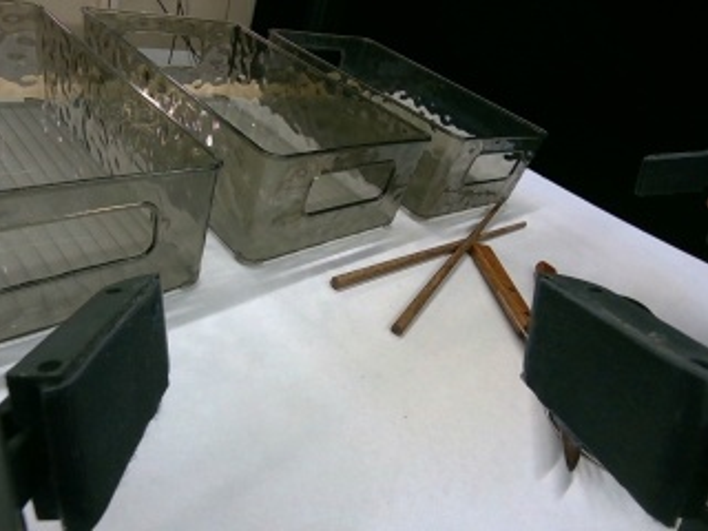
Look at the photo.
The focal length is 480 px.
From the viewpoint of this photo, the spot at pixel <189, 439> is 7.6 inches away.
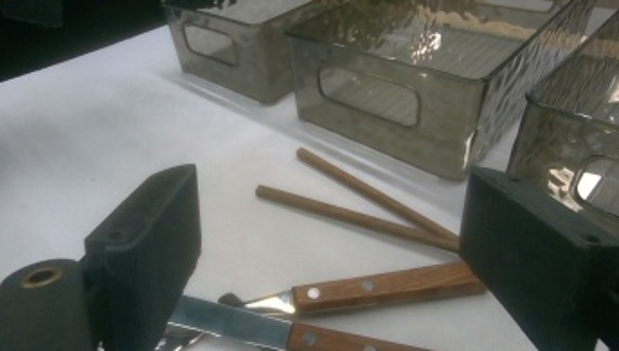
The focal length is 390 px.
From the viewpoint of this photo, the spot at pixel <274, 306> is 7.8 inches away.
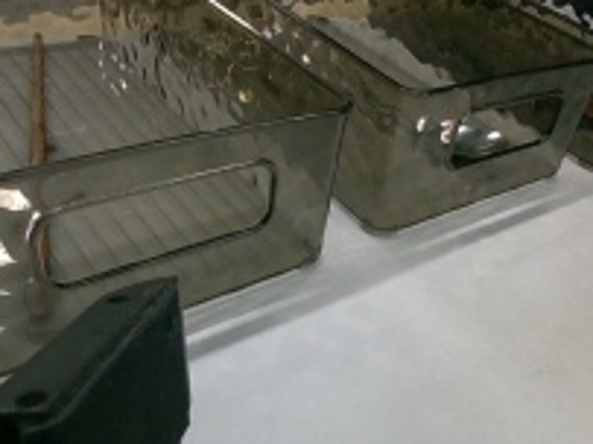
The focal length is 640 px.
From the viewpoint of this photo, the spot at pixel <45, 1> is 16.4 inches away.
